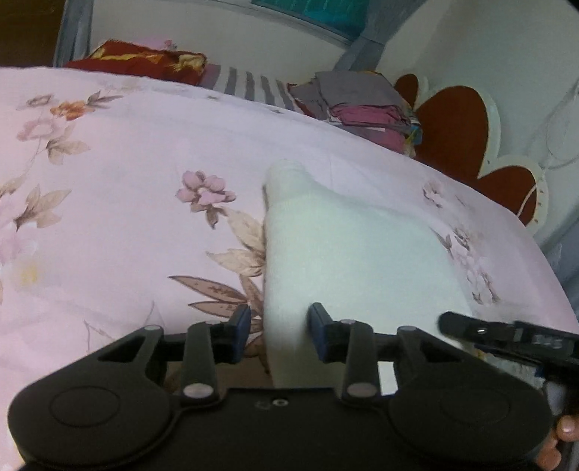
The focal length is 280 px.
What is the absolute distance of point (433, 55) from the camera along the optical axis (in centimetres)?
138.2

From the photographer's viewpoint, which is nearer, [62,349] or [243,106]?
[62,349]

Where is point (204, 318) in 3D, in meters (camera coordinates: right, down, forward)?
(-0.048, 0.046, 0.146)

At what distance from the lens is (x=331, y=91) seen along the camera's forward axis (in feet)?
4.274

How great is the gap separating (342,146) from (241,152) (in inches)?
7.27

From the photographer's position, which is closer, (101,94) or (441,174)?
(101,94)

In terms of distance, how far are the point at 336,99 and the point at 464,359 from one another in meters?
1.399

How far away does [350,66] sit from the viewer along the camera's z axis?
1.515 m

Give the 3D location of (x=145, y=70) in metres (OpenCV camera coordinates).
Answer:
(-0.533, -0.630, 0.809)

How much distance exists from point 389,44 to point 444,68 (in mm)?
407

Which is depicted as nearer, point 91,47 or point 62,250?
point 62,250

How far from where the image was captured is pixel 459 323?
0.562ft

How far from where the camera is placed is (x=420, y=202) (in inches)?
15.76

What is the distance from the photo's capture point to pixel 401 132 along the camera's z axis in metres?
1.241

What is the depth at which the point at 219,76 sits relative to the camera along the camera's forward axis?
125.5 cm

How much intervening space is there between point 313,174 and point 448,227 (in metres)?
0.248

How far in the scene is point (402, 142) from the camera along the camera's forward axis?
1.245m

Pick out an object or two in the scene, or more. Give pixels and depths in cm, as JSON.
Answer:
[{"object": "pink floral bedsheet", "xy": [120, 179], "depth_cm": 18.6}, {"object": "red pillow", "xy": [138, 63], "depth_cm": 81.5}, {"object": "white cloth", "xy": [347, 253], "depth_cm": 20.4}]
